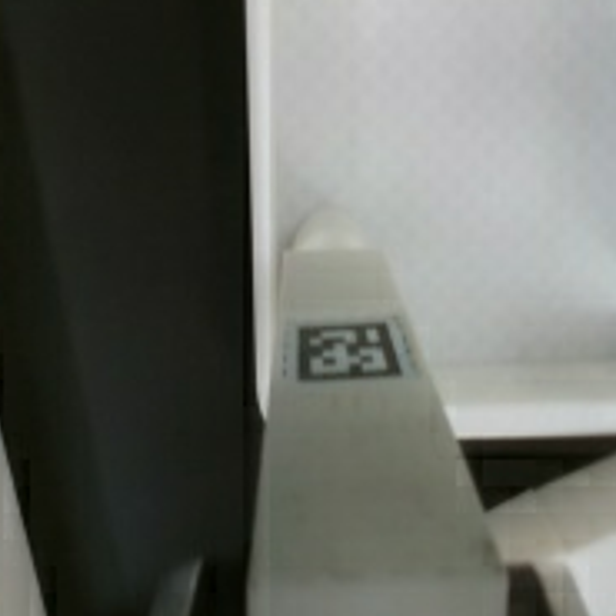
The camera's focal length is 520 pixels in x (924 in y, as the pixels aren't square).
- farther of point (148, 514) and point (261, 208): Point (148, 514).
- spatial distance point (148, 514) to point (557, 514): 6.4 in.
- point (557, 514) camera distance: 7.9 in.
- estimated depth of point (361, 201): 7.8 in.
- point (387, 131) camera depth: 7.6 in.
